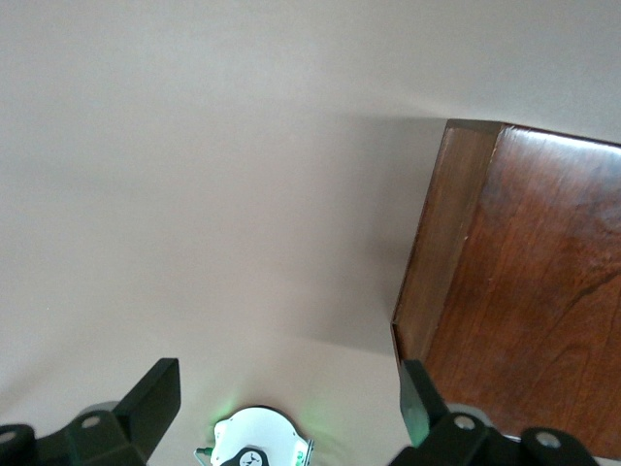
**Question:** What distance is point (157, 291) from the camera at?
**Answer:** 67.0 centimetres

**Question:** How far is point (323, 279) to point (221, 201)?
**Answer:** 21.0 centimetres

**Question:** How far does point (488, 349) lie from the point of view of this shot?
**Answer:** 41.1 centimetres

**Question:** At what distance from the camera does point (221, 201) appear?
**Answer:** 60.8 centimetres

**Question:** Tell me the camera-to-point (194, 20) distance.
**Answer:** 53.0 centimetres

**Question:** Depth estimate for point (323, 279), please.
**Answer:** 63.2 centimetres

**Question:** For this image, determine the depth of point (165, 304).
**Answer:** 67.7 centimetres

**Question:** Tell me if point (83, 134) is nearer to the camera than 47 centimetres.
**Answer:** No

